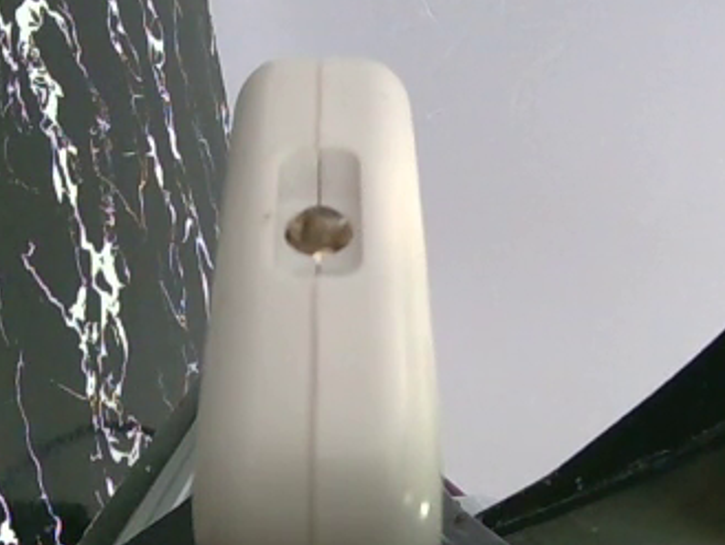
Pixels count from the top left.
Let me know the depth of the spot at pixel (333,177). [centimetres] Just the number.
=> 7.6
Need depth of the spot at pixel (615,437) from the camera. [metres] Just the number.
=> 0.151
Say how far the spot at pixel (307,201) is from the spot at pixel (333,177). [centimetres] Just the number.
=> 0.4
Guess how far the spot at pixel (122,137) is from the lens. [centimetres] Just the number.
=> 44.3
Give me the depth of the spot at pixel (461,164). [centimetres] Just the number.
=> 68.4
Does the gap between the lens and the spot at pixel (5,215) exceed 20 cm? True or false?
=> true
